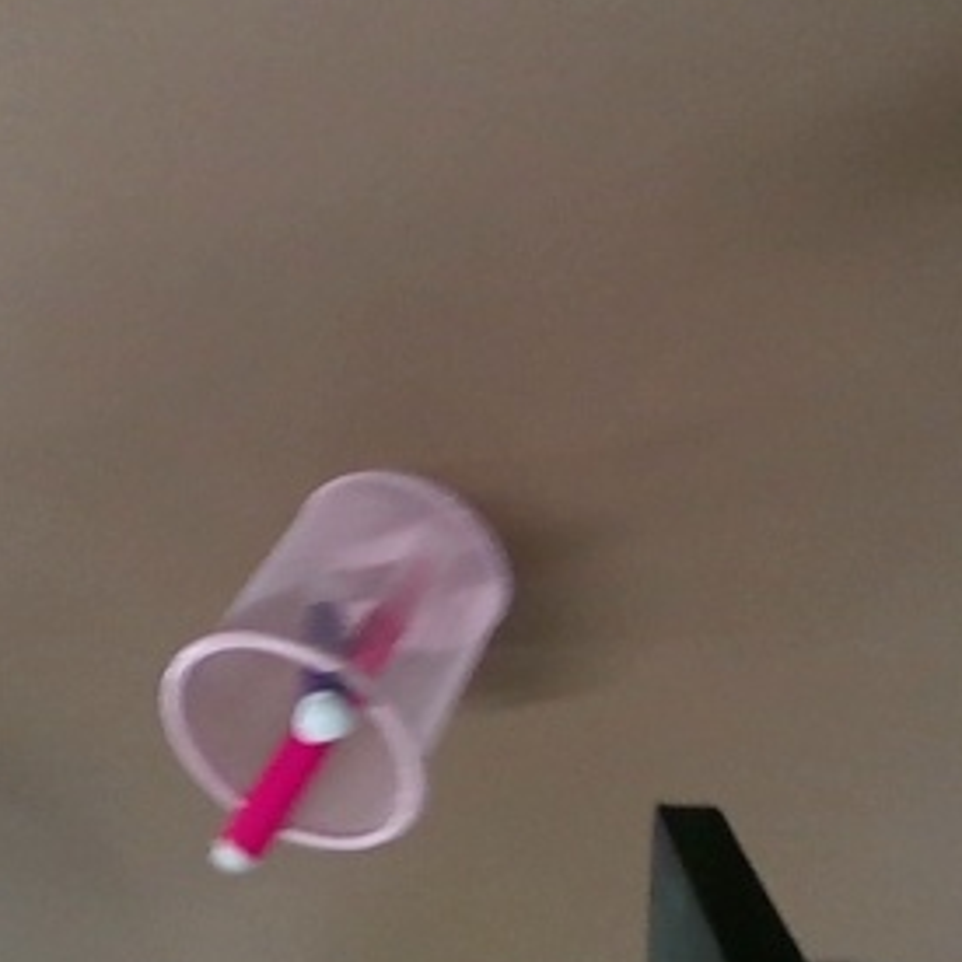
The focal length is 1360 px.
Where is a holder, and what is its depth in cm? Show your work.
Location: (421, 564)
Edge pixels: (232, 602), (452, 702)
Apparent span = sqrt((452 - 232)^2 + (702 - 602)^2) = 242 px
Actual span: about 8.3 cm
Depth = focal length * actual span / apparent span = 1360 * 8.3 / 242 = 46.6 cm
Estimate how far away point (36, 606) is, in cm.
61.4
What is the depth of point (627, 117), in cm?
38.6
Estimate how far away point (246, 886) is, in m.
0.654
